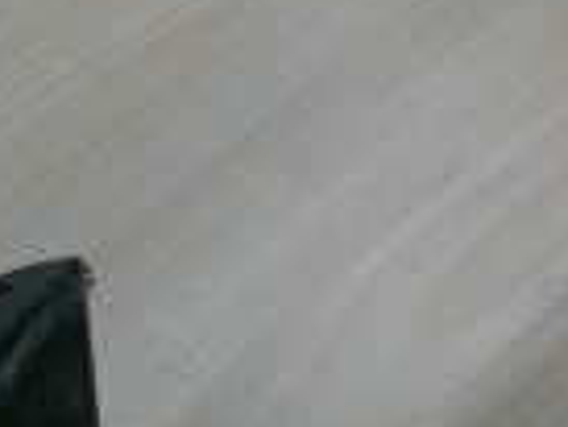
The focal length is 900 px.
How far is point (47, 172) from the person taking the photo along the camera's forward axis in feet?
0.472

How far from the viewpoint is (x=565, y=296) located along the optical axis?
0.433ft

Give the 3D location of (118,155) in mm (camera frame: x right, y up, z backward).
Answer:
(-26, 9, -146)

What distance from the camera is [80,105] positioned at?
15.1cm

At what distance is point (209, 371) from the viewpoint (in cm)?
12.7

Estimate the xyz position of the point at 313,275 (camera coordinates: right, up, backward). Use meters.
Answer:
(0.005, -0.009, -0.134)

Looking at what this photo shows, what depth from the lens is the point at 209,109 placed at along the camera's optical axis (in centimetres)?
15.0

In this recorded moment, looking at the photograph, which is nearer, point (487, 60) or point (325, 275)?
point (325, 275)

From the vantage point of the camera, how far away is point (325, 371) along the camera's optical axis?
0.415ft

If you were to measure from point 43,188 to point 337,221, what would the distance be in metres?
0.046

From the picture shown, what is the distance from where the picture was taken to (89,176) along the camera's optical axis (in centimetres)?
14.4

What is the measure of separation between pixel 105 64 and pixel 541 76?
74mm

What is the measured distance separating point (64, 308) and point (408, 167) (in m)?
0.073

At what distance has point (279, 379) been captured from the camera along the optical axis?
4.96 inches

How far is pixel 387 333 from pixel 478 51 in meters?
0.057

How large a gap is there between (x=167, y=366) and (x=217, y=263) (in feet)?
0.058

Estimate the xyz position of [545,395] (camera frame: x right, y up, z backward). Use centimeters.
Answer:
(3.7, -2.6, -12.4)

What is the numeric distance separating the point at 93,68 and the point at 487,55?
0.067m

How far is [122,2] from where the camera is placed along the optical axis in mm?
162
